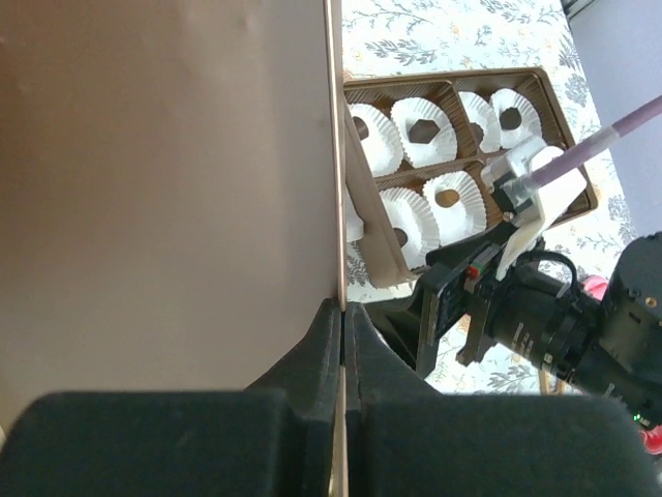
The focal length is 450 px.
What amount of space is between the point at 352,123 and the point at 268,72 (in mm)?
276

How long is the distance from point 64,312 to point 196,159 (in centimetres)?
9.4

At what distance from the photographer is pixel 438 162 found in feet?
1.63

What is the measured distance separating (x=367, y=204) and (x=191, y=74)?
0.908 feet

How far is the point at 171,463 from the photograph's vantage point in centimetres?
3.0

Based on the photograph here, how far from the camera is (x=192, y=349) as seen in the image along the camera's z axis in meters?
0.19

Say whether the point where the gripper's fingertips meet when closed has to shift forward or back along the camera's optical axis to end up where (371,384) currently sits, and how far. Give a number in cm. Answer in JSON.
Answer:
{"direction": "back", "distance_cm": 7.0}

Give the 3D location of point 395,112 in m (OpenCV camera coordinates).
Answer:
(0.072, -0.151, 0.491)

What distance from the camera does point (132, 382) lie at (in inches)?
7.92

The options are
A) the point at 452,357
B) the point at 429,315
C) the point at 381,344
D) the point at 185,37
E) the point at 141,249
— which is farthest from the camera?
the point at 452,357

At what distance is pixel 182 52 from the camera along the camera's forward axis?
0.16 metres

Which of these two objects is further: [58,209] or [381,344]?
[58,209]

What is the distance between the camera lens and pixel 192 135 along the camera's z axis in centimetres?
16.9

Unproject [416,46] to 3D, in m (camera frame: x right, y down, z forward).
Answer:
(0.107, -0.254, 0.554)

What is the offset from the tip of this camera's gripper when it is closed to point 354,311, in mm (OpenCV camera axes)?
(1, -2, -21)

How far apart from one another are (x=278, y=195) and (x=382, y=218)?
25.8cm

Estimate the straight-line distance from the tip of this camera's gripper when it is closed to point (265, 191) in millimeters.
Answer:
55

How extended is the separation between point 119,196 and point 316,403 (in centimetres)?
14.6

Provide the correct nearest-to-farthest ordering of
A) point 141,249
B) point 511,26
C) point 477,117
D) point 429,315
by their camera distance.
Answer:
point 141,249 < point 429,315 < point 477,117 < point 511,26

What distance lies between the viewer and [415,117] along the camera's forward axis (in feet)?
1.65

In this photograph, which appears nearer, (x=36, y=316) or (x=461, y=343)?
(x=36, y=316)

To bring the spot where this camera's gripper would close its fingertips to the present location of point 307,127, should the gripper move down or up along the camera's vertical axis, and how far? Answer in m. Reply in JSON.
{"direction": "up", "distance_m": 0.063}

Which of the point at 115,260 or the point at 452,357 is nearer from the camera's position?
the point at 115,260

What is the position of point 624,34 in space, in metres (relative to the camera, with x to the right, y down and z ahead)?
(0.480, -0.350, 0.700)

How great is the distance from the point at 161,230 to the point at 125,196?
20 millimetres

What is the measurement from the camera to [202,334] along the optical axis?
18.8 centimetres

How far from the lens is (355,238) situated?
0.43 meters
